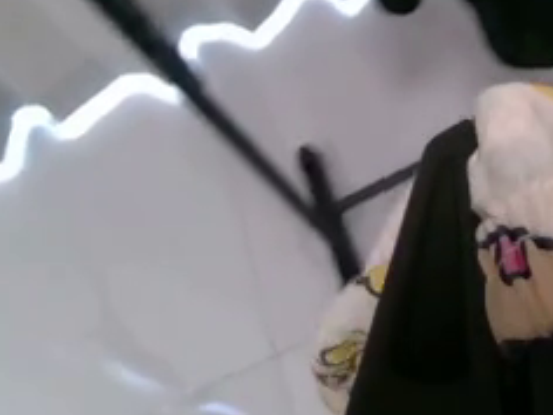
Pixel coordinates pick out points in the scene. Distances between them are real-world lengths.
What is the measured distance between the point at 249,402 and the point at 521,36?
2.152 feet

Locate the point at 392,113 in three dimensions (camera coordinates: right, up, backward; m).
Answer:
(0.192, 0.153, -1.229)

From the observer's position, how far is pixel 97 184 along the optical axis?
4.532 ft

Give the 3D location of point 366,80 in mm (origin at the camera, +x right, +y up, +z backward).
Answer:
(155, 213, -1269)

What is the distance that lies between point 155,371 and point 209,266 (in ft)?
0.573

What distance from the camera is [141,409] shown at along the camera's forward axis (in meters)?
1.191

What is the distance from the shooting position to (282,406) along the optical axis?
43.84 inches

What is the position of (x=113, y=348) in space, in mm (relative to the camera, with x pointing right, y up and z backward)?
(-240, -215, -1247)

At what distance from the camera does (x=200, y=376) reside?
117.7 cm

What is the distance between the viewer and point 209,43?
4.602 ft

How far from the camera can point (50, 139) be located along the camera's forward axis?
1.454m

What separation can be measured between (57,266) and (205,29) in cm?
47.5

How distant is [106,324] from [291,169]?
37.5 centimetres

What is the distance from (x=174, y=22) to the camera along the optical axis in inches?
54.45

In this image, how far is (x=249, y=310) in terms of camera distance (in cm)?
119.0

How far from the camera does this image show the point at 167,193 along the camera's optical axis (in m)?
1.323
